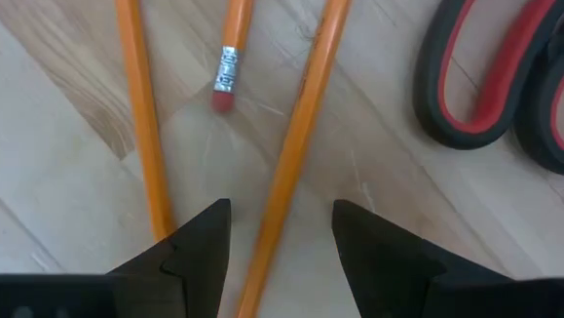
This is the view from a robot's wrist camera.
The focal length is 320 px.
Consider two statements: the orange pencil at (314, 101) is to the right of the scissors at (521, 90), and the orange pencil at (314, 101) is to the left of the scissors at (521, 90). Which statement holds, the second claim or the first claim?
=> the second claim
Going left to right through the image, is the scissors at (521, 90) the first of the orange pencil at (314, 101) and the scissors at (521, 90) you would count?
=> no
